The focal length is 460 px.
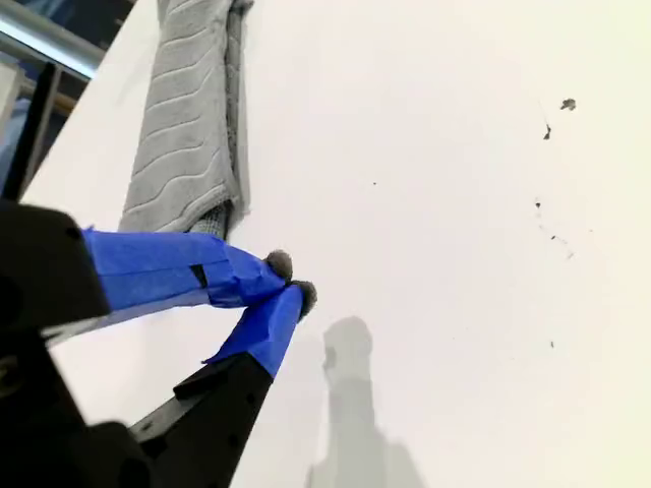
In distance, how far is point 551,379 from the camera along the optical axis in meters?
0.11

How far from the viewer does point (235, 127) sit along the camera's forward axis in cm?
26.6

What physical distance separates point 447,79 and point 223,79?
162mm

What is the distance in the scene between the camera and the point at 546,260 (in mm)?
118

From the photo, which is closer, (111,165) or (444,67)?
(444,67)

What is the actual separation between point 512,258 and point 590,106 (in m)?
0.04

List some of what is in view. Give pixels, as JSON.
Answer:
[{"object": "towel", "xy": [188, 122]}]

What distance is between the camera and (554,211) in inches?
4.73

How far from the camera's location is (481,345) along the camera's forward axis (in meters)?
0.12

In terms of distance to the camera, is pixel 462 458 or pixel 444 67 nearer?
pixel 462 458

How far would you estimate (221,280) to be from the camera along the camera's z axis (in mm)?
102

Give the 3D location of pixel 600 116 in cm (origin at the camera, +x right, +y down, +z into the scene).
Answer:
(7.0, -3.3, 12.0)

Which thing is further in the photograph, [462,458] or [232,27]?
[232,27]

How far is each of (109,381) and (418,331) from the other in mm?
223

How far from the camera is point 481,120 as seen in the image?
0.15 m

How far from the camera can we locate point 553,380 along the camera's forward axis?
0.11 metres

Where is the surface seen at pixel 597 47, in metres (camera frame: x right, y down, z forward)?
(0.074, -0.054, 0.126)

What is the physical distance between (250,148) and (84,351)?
7.82 inches
